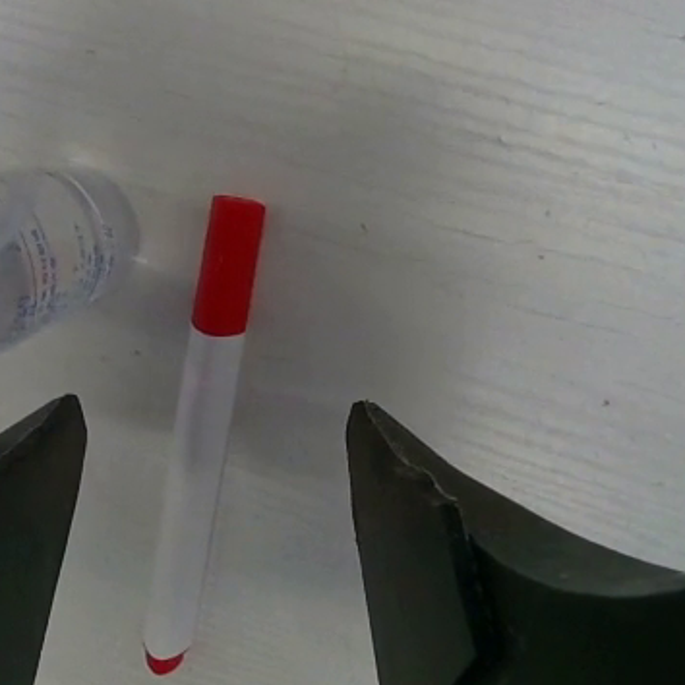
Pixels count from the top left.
* **the red cap span:** 3.1 centimetres
* **gripper opening for the red cap:** 1.2 centimetres
